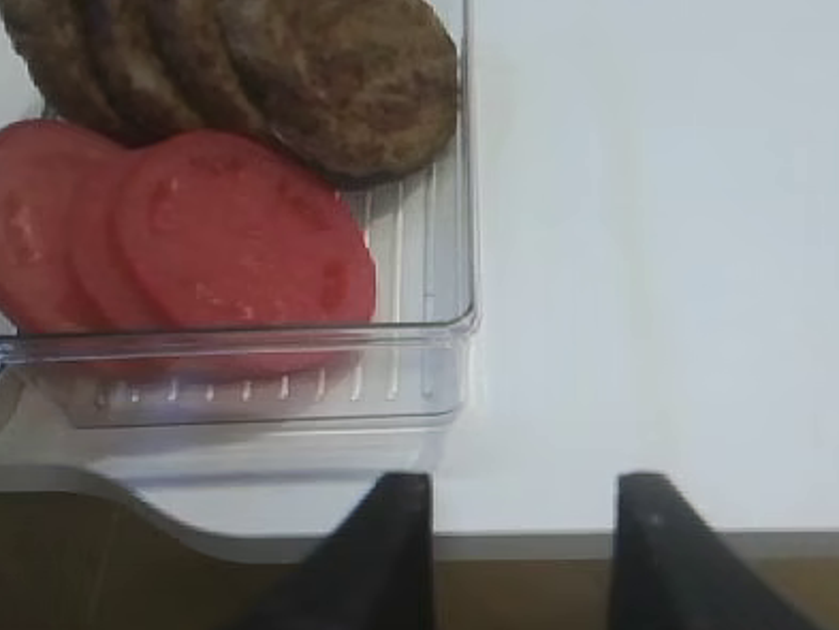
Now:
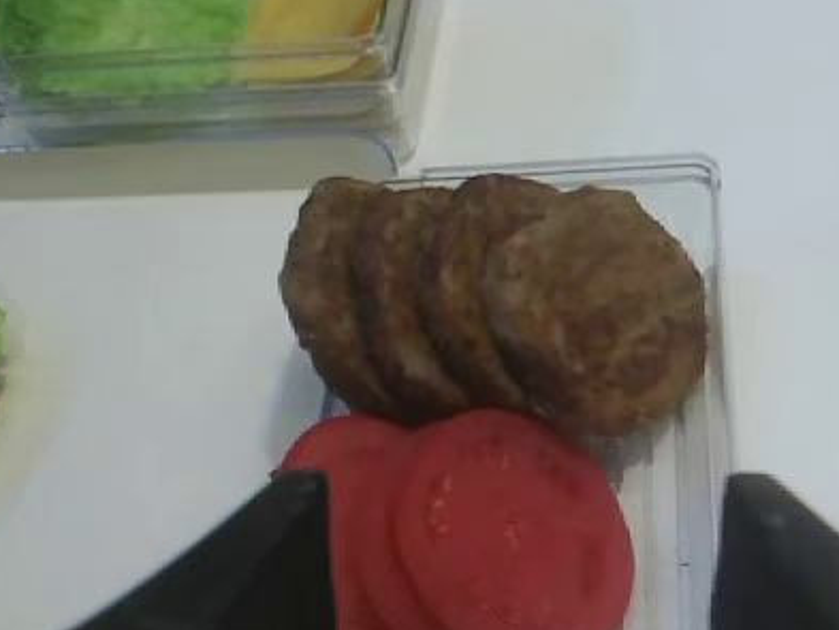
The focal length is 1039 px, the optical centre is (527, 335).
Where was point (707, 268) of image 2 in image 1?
[460, 38]
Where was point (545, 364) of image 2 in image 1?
[285, 83]
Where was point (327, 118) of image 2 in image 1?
out of view
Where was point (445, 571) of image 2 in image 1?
[169, 262]
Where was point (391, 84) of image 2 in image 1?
out of view
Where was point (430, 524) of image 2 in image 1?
[154, 220]
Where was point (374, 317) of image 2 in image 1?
[100, 30]
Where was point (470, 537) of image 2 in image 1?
[200, 238]
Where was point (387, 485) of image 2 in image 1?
[109, 188]
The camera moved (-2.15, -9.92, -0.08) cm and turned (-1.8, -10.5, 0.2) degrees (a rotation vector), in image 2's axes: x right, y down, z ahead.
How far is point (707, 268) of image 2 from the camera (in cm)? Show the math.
In image 1: (460, 38)
Lens distortion: small
With the camera's turn undone = (460, 38) rotated by (1.8, 10.5, -0.2) degrees = (650, 1)
Disparity in y = 1 − 268 = -267 px
Pixels from centre = 1 − 335 = -334 px
Depth = (focal length × move down − pixels from centre × move ahead) / disparity = (1039 × (-9.92) − (-334) × (-0.08)) / (-267) = (-10306.88 − 26.72) / (-267) = -10333.6 / (-267) = 38.7 cm
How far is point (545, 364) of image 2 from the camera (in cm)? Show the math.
In image 1: (285, 83)
Lens distortion: small
With the camera's turn undone = (285, 83) rotated by (1.8, 10.5, -0.2) degrees = (478, 55)
Disparity in y = 55 − 364 = -309 px
Pixels from centre = 55 − 335 = -280 px
Depth = (focal length × move down − pixels from centre × move ahead) / disparity = (1039 × (-9.92) − (-280) × (-0.08)) / (-309) = (-10306.88 − 22.4) / (-309) = -10329.28 / (-309) = 33.4 cm
